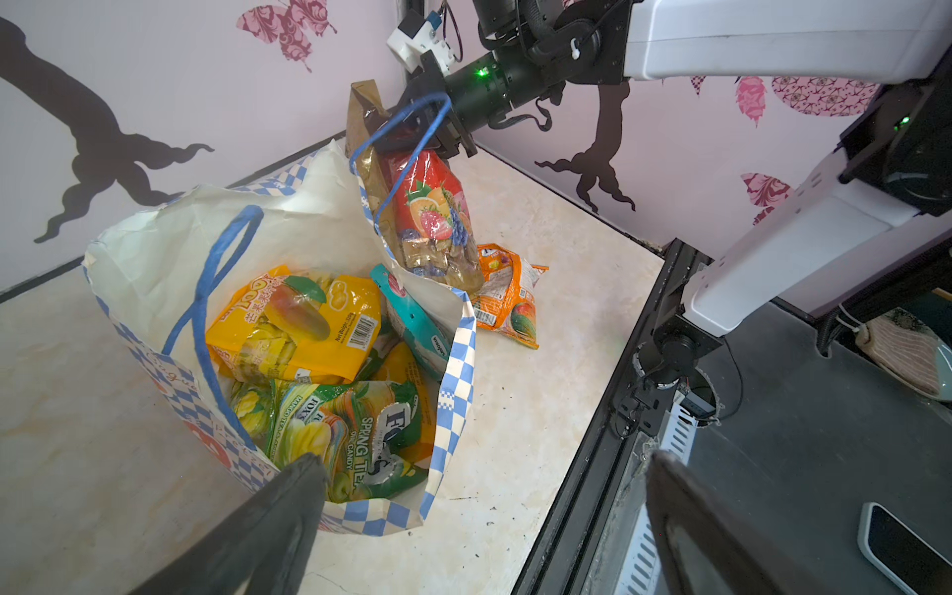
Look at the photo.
### If the robot exchanged the positions of the green packet located at x=355, y=422 and the orange snack packet located at x=504, y=302, would the orange snack packet located at x=504, y=302 appear on the left or right of the green packet located at x=355, y=422?
left

### After a quarter turn clockwise of the image, which of the green packet located at x=355, y=422 or the orange snack packet located at x=504, y=302 lies closer to the right edge?
the orange snack packet

### In photo terms, if a rope tied to the bag located at x=302, y=215 is pulled leftwards, does the bag located at x=302, y=215 move away from the centre or toward the centre?
away from the centre

### If the image were mirrored left to right before planning, on which side, left or right, would the bag located at x=302, y=215 appear?
right

### Is pulling the green packet located at x=355, y=422 to the right in the photo a way to move it away from the orange snack packet located at x=504, y=302?
no

